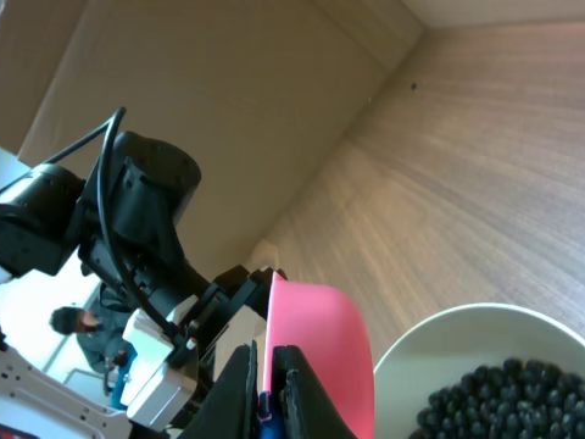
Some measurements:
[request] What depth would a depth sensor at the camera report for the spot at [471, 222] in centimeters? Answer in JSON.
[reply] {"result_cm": 43.7}
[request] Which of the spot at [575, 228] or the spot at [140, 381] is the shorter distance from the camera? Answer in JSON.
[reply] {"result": "spot at [140, 381]"}
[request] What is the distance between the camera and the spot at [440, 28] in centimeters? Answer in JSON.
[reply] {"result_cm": 77.1}
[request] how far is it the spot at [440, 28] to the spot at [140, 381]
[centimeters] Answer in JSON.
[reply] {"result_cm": 80.6}
